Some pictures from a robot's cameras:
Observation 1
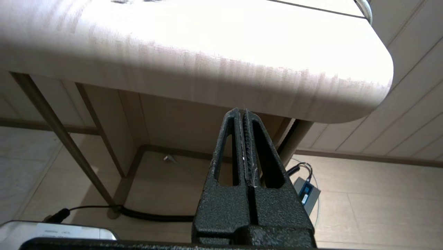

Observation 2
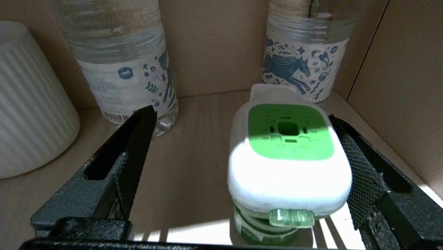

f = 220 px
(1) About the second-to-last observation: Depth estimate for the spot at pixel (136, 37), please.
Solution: 20.9 cm
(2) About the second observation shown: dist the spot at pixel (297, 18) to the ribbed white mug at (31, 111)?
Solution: 20.4 cm
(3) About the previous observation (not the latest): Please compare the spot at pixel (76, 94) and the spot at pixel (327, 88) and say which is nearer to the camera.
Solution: the spot at pixel (327, 88)
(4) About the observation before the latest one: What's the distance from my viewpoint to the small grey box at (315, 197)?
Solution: 97.3 cm
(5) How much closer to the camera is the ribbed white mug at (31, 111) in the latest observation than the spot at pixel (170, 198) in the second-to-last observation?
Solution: 70.7 cm
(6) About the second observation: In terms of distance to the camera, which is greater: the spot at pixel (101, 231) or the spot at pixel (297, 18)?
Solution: the spot at pixel (297, 18)
